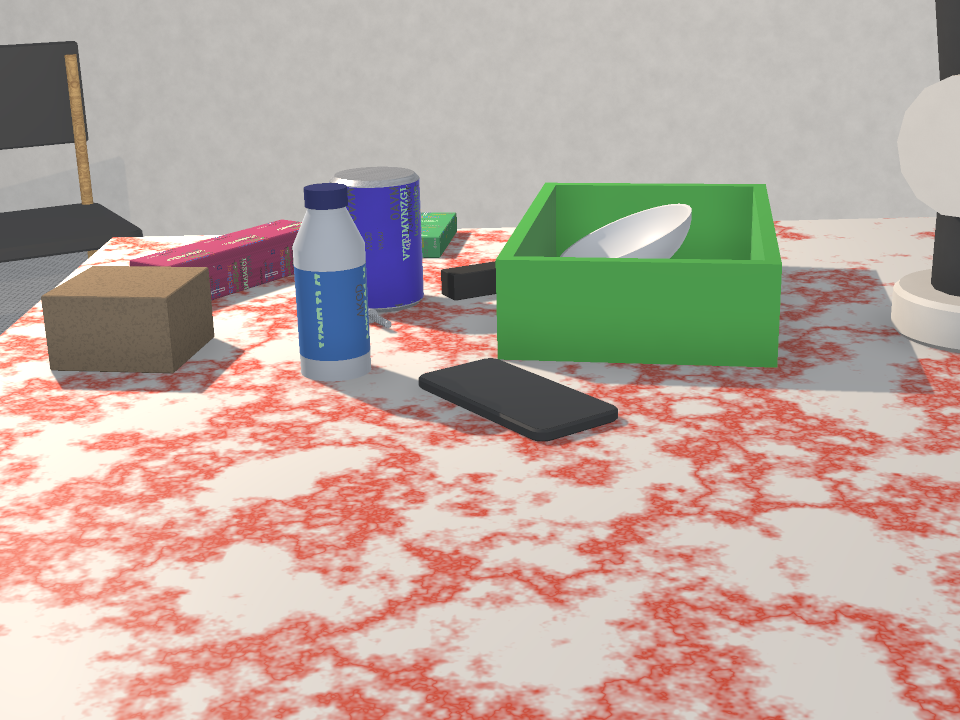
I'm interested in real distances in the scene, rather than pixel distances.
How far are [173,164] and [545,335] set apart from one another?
12.787 feet

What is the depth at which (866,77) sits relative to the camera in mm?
3952

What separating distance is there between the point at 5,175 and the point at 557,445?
175.10 inches

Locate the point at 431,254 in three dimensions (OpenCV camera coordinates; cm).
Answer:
(-4.7, -10.1, 127.4)

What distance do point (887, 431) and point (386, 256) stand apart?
439 millimetres

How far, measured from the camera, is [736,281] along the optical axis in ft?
3.028

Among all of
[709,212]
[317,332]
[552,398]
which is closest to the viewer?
[552,398]

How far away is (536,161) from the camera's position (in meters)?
4.291

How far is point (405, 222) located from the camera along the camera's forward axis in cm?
107.9

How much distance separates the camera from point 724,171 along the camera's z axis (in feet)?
13.599

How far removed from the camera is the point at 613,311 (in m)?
0.944

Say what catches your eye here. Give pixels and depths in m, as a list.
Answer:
- box (128,319): 0.948 m
- bottle (331,288): 0.911 m

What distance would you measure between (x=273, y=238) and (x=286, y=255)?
0.024 m

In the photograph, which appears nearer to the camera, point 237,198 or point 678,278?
point 678,278

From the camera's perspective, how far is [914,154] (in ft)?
3.135

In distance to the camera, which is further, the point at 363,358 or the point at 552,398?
the point at 363,358

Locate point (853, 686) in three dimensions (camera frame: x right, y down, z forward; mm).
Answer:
(154, 134, 545)

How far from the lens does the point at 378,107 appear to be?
4.374 metres
